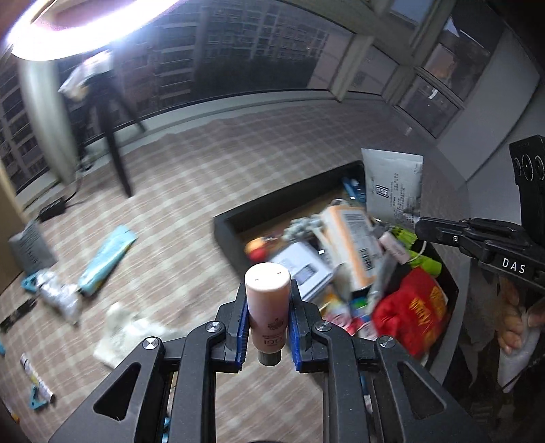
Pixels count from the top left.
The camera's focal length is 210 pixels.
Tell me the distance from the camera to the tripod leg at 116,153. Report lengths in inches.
8.4 in
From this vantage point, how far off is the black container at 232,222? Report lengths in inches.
9.6 in
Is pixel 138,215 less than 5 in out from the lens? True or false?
false
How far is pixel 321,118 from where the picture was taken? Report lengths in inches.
21.0 in
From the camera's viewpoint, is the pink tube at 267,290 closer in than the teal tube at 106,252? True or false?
true
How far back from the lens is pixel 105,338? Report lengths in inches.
6.4 in
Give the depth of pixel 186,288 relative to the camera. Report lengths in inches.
8.9 in
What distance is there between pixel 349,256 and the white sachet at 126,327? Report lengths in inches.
10.7 in
